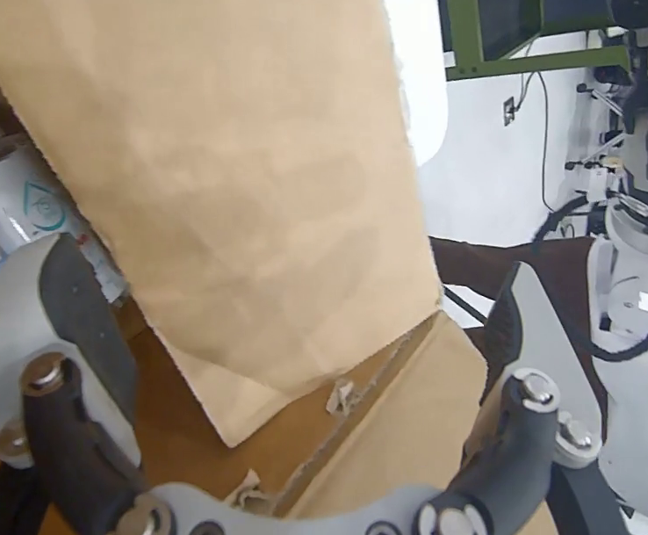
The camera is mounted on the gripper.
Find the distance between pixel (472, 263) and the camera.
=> 43.6 in
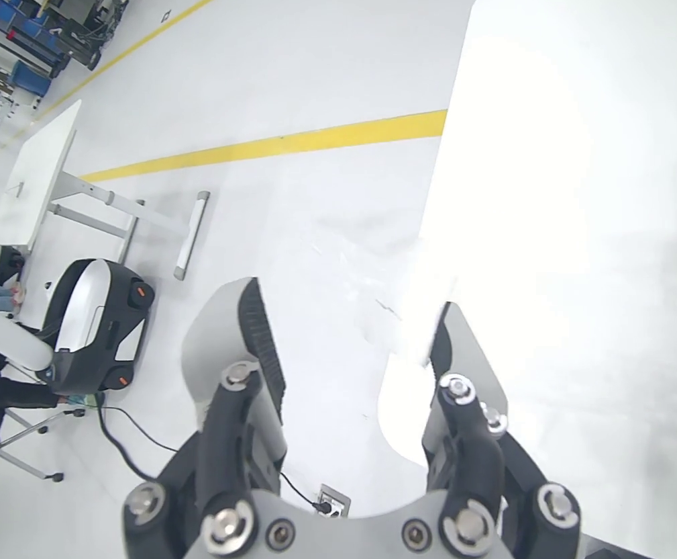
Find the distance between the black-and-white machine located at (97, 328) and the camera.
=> 57.4 in
